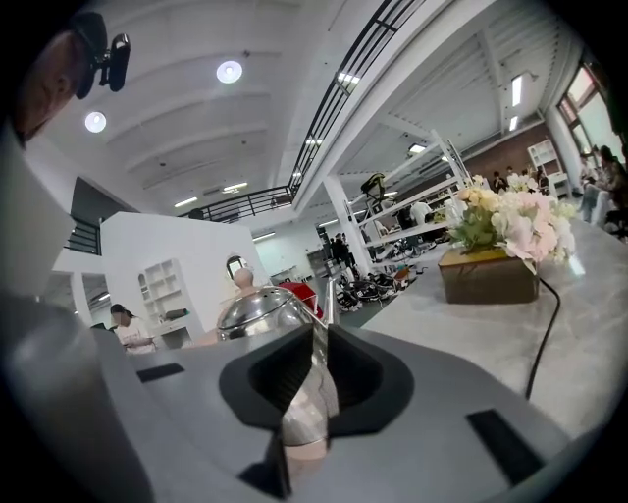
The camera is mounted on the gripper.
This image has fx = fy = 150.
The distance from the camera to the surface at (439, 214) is 1.577 meters.
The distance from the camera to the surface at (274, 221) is 4.692 meters.
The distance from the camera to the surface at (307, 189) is 3.736 meters.
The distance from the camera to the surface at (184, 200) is 5.582 meters.
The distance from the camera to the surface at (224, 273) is 2.762 meters.
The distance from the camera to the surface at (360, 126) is 1.706 meters.
